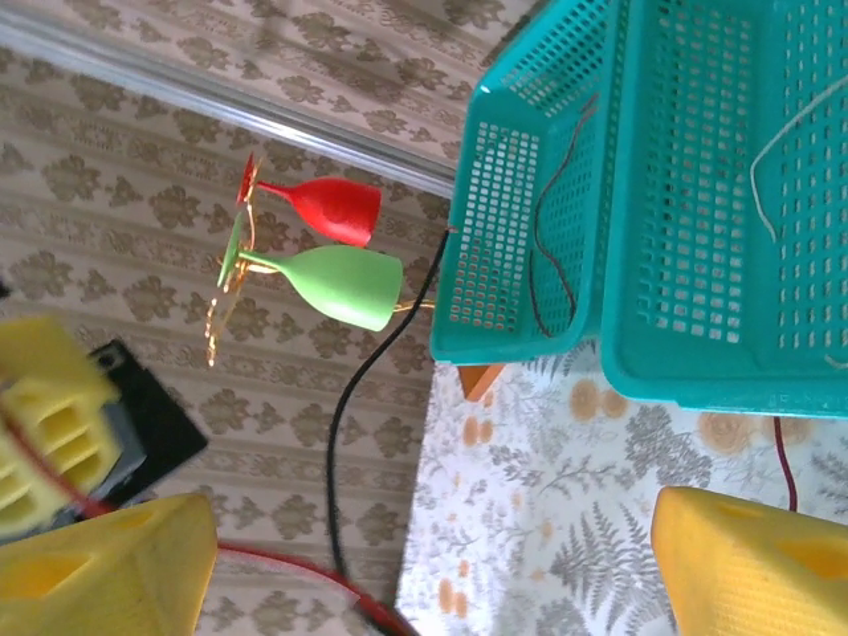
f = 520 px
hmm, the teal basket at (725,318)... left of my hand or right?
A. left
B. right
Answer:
B. right
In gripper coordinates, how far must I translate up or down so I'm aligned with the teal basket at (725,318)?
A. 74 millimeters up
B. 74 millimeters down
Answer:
B. 74 millimeters down
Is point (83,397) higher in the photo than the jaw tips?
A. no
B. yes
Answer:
B. yes
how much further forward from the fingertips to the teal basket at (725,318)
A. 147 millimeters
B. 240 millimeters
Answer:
B. 240 millimeters
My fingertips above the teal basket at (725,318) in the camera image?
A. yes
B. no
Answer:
B. no
